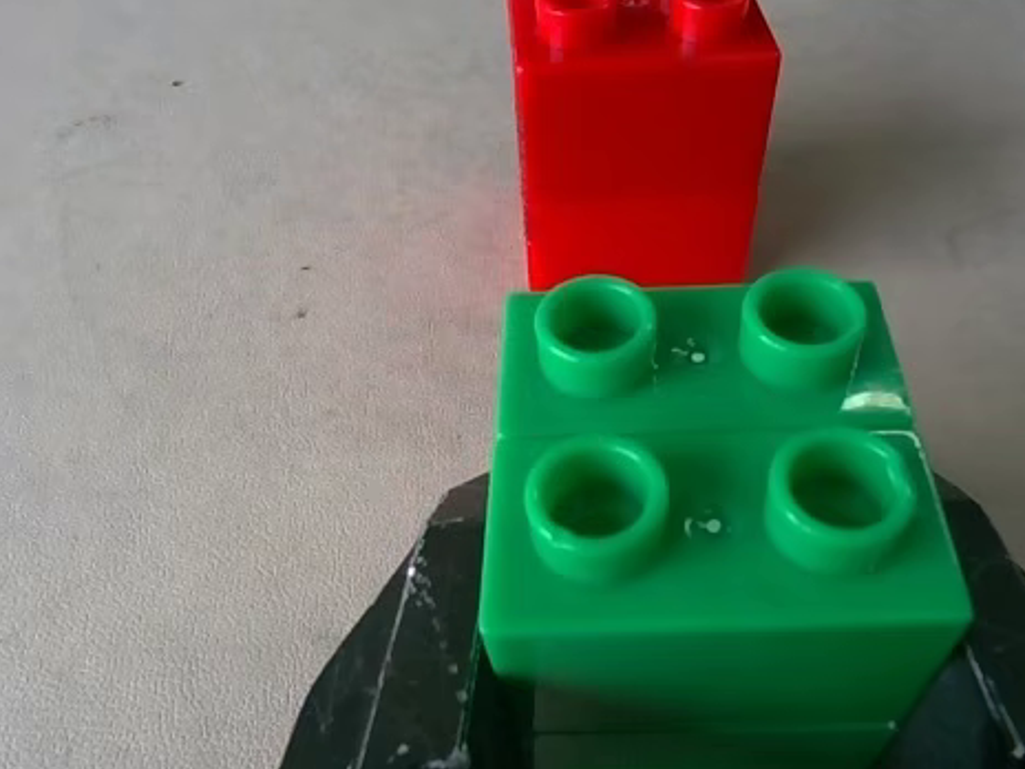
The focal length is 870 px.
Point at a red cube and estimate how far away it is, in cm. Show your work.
Position in the image: (639, 102)
Endpoints: (515, 107), (774, 97)
Apparent span = sqrt((774 - 515)^2 + (107 - 97)^2) = 259 px
Physical span: about 3.2 cm
Distance from the camera = focal length * physical span / apparent span = 870 * 3.2 / 259 = 10.7 cm
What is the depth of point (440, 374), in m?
0.126
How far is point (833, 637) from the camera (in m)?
0.061
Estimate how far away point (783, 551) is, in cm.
6.4
